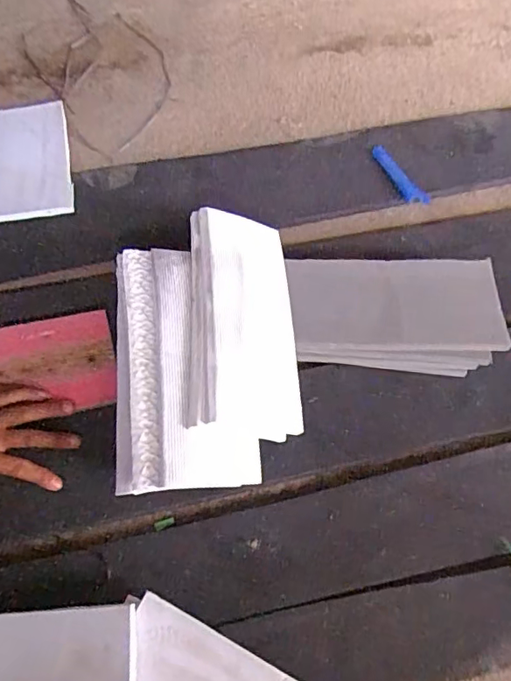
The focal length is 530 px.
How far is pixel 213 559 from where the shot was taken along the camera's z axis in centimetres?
58.8

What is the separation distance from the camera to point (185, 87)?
3.007ft

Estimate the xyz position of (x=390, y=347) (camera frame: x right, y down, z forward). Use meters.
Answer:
(0.171, 0.008, 0.664)

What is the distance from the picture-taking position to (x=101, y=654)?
1.679ft

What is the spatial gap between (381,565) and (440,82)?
2.692 ft

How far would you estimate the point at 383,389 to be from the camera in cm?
68.1

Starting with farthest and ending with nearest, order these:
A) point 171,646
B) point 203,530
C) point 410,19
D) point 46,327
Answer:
1. point 410,19
2. point 46,327
3. point 203,530
4. point 171,646

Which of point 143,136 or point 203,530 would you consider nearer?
point 203,530

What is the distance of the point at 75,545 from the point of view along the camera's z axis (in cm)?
58.6

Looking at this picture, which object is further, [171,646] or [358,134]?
[358,134]

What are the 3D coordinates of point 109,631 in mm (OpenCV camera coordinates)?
(-144, 287, 519)

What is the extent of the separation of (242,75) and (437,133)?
0.360 metres

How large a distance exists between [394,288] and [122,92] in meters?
0.573

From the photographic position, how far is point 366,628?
21.98 inches

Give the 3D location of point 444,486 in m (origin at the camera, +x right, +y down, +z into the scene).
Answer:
(0.227, 0.176, 0.633)

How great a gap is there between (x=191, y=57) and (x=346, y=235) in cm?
46.3

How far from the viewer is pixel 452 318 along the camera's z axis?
692 mm

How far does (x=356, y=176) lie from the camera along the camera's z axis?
0.841 m

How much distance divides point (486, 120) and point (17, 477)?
0.895 metres

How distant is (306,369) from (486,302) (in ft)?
0.824

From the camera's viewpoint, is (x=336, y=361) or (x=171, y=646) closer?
(x=171, y=646)

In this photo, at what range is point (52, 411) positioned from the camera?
0.612 meters

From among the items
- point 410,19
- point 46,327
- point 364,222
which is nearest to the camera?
point 46,327
